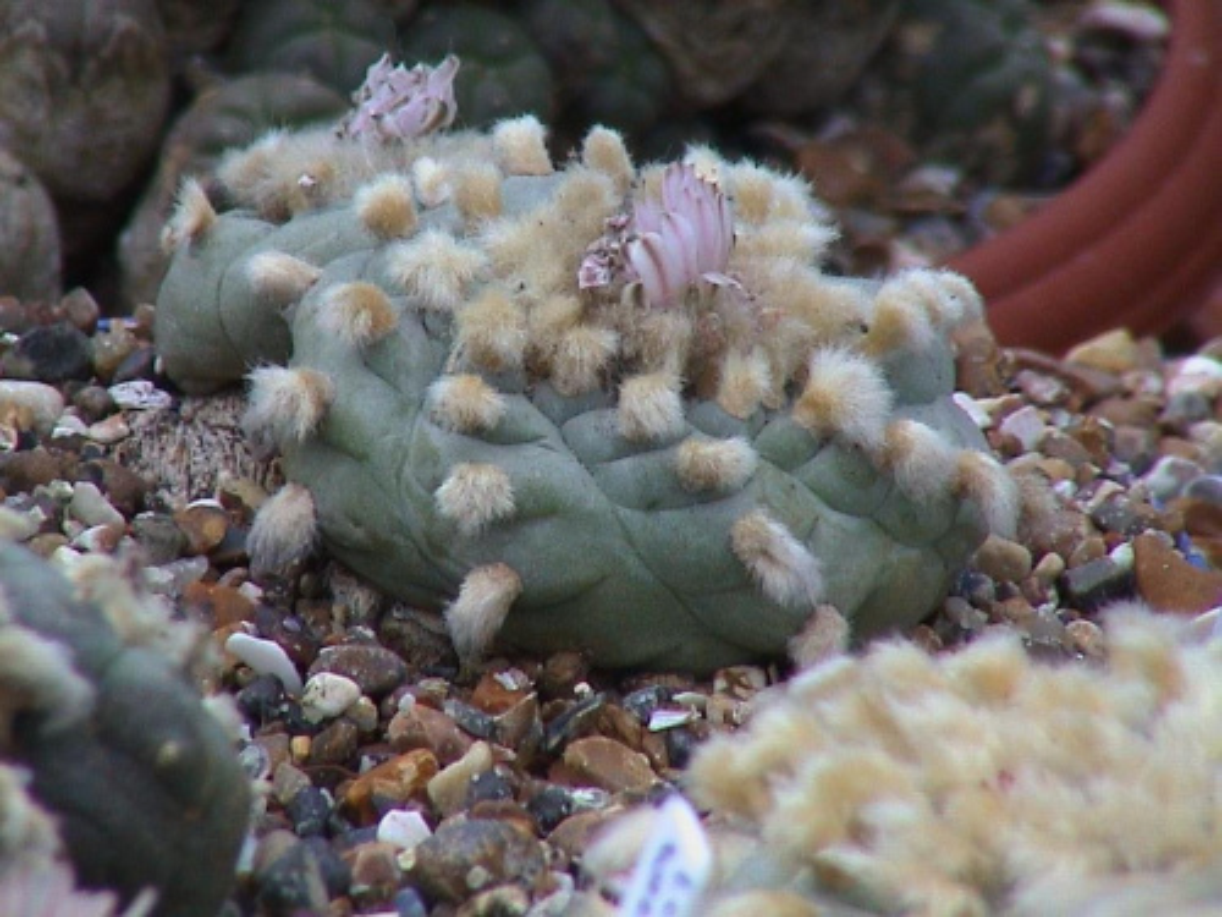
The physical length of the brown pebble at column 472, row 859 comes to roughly 0.013 m.
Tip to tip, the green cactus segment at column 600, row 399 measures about 0.098 m.
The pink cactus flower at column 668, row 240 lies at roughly 0.281 m from the camera.
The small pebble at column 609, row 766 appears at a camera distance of 0.273 m.
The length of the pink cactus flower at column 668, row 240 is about 0.019 m.
